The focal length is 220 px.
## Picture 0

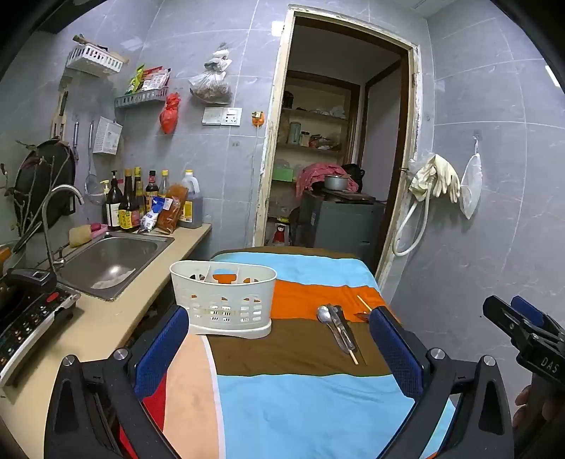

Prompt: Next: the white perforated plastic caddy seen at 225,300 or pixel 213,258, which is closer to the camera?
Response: white perforated plastic caddy seen at 225,300

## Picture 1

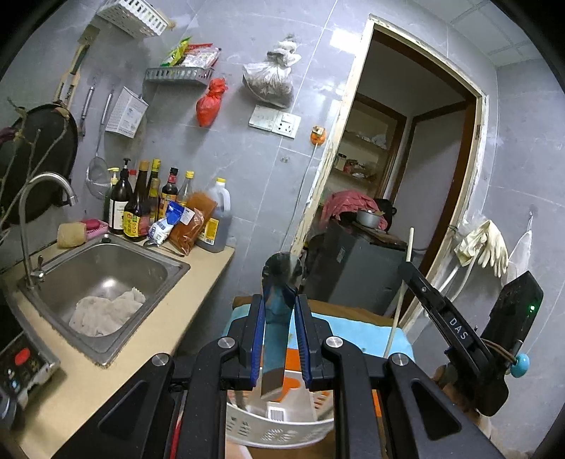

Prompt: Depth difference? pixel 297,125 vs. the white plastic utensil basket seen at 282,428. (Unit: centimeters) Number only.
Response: 50.2

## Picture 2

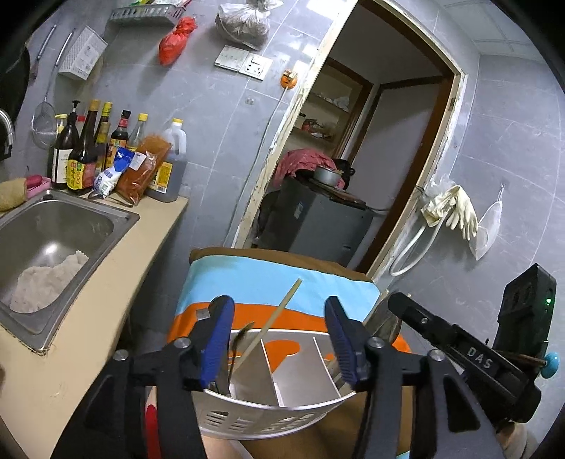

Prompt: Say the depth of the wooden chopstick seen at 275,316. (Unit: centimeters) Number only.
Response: 17.5

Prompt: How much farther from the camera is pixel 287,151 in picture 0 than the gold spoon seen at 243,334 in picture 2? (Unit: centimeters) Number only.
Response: 196.0

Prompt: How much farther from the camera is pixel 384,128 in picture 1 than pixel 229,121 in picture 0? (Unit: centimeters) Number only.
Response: 99.3

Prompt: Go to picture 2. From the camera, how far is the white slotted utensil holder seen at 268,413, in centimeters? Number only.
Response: 12.0

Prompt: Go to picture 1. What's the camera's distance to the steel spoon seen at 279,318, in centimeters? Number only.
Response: 11.9

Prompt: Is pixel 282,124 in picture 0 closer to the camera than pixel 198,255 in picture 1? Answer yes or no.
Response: no

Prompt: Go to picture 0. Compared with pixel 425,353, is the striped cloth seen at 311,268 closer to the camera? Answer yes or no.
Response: no

